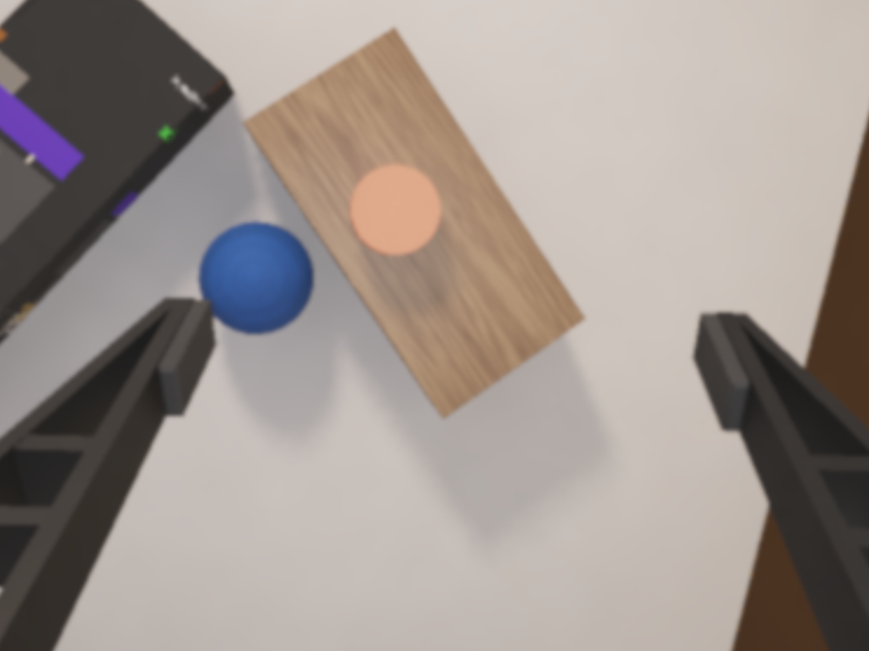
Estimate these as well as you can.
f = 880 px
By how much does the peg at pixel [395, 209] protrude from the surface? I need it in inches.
0.8
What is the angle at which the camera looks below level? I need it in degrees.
82
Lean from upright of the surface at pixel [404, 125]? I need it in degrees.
90
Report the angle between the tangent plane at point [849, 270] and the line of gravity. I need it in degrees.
0
